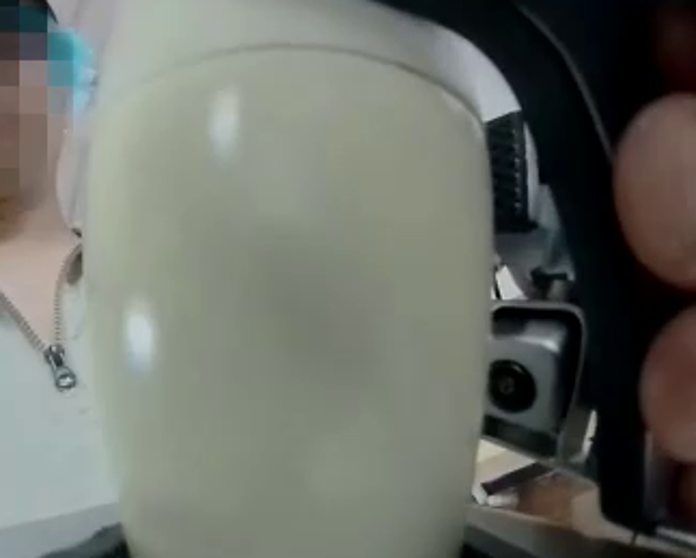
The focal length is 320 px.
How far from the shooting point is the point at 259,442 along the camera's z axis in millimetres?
48

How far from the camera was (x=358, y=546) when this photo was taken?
0.164ft

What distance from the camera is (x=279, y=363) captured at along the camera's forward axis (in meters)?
0.05

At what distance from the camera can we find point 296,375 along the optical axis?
5.0 cm

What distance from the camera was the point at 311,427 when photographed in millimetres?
50

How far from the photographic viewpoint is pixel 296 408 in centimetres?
4.9

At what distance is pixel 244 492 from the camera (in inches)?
1.86

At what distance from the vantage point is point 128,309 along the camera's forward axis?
5.3 cm
